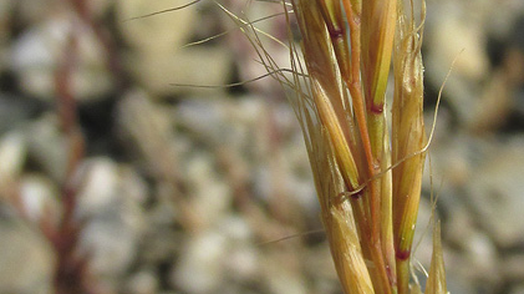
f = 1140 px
<question>The small pebble seen at [59, 55] or the spot at [387, 84], which one's closer?</question>
<answer>the spot at [387, 84]</answer>
<question>If I'm looking through this camera, how far away is the gray stone seen at [523, 192] in inches?</question>
<answer>8.1 inches</answer>
<question>Need depth of the spot at [346, 24] from the camera. (Unit: inches)</question>
<answer>4.1 inches</answer>
<question>Tell me the depth offset from the spot at [118, 208] to the spot at [489, 25]. (Unit: inches)</question>
<answer>1.5 inches</answer>
<question>Can you measure the small pebble seen at [59, 55] to the gray stone seen at [523, 192] in inches?</question>
<answer>3.6 inches</answer>
